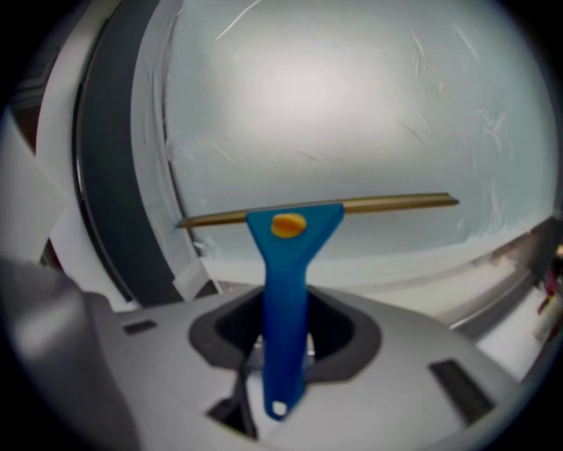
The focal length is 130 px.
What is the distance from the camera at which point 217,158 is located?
0.139m

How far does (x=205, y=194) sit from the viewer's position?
0.531 ft

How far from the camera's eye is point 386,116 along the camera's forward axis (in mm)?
87

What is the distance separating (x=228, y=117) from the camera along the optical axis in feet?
0.389

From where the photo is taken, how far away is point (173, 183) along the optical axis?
0.543 feet

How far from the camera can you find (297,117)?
107 mm

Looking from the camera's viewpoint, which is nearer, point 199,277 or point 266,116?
point 266,116

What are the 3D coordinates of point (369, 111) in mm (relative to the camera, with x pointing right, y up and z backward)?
(80, 105, -90)

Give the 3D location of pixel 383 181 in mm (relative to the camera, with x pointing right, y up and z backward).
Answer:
(100, 41, -111)

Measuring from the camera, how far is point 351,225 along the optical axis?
0.446ft

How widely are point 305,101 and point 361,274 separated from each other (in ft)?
0.689

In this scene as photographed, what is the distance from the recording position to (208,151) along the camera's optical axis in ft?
0.454

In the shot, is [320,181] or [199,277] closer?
[320,181]

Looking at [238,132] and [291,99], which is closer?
[291,99]

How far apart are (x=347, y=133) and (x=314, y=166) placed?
0.046m

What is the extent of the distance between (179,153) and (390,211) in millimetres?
281

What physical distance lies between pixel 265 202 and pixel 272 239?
5.0cm

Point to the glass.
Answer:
[334,106]

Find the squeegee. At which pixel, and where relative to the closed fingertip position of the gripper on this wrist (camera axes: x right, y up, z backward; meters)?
(286, 263), offset (0.009, 0.019, 0.003)
